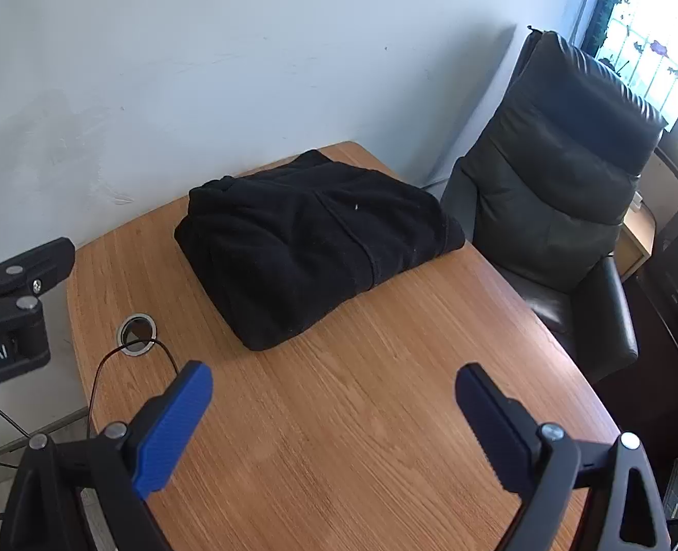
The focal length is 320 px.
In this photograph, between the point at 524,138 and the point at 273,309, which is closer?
the point at 273,309

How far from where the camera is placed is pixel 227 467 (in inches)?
14.10

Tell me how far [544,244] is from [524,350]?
0.461 meters

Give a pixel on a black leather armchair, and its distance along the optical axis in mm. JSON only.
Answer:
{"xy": [551, 203], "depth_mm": 735}

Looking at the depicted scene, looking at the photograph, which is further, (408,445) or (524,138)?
(524,138)

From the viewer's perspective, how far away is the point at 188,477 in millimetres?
339

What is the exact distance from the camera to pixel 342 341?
47.9cm

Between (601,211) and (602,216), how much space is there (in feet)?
0.053

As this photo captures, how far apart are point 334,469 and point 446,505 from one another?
0.587 feet

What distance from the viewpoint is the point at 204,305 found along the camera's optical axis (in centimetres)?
47.7

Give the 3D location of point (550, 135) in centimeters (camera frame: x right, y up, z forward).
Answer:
(56.8, 37.4, 64.4)

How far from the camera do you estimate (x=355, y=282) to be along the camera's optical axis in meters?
0.470

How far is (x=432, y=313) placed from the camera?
520 mm

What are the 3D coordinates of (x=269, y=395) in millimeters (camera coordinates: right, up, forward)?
(-100, -173, 424)

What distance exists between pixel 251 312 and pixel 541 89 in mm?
881

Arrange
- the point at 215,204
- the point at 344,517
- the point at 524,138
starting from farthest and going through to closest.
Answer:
the point at 524,138, the point at 215,204, the point at 344,517

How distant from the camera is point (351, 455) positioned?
39.1 centimetres

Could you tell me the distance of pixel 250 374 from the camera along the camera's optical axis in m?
0.436
